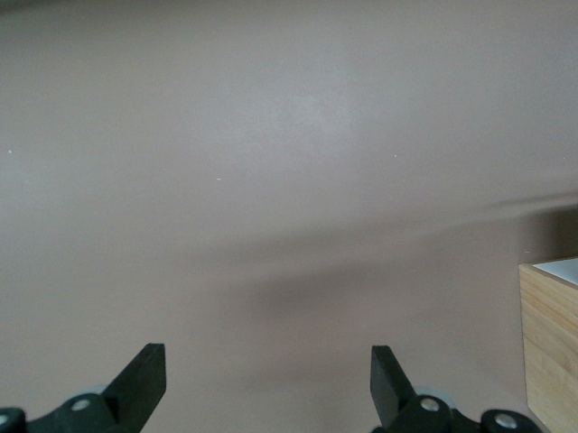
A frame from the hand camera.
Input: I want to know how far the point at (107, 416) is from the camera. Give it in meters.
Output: Its depth is about 0.101 m.
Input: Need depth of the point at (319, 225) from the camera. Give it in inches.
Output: Approximately 22.0 in.
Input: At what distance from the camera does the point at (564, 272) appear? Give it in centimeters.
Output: Depth: 51.0 cm.
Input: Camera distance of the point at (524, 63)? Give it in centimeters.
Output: Depth: 50.6 cm.
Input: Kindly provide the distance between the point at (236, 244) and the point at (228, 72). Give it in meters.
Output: roughly 0.264 m
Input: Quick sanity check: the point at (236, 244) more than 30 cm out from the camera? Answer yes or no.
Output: yes
